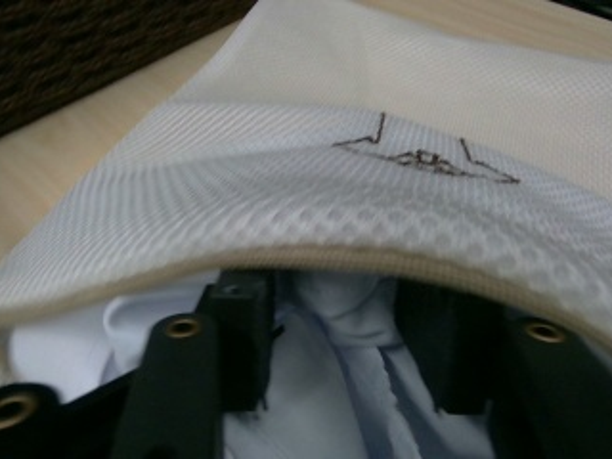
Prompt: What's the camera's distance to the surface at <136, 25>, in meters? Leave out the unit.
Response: 0.262

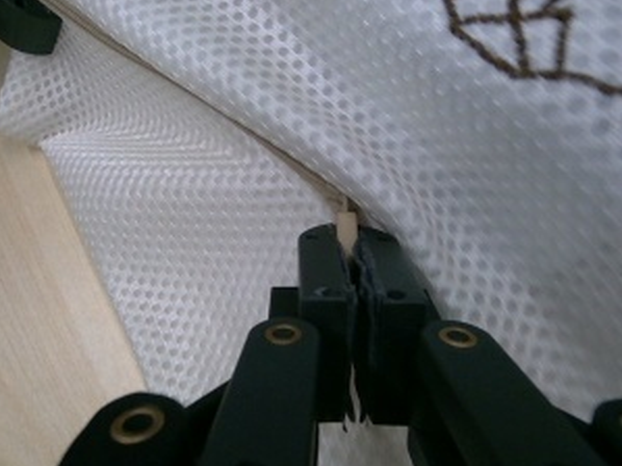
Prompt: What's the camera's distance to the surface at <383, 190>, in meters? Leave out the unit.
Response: 0.090

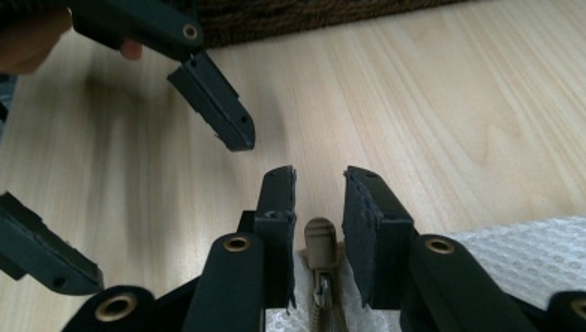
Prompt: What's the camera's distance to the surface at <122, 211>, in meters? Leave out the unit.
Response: 0.149

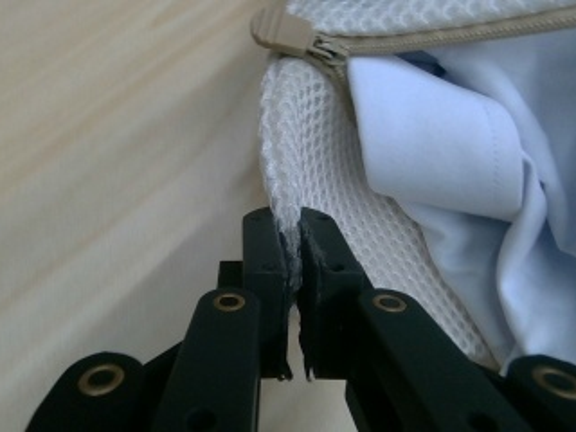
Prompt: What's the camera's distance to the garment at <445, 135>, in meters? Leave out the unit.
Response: 0.119

